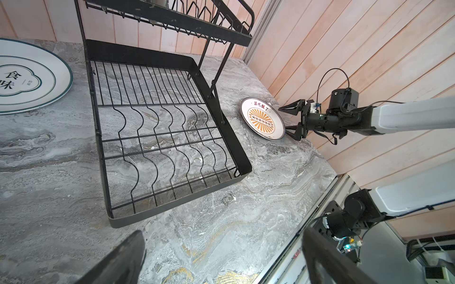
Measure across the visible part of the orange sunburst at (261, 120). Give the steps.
True span ≈ 12.0 cm
Endpoints: (250, 109), (272, 131)
Apparent span = √((272 - 250)² + (131 - 109)²) = 31 px
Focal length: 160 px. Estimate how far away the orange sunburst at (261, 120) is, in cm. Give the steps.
Distance from the camera = focal length × true span / apparent span = 160 × 12.0 / 31 = 61.9 cm
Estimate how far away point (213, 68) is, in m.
0.681
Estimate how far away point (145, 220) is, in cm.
29.3
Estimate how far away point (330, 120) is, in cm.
50.0
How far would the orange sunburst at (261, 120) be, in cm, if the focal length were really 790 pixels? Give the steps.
Distance from the camera = focal length × true span / apparent span = 790 × 12.0 / 31 = 305.8 cm
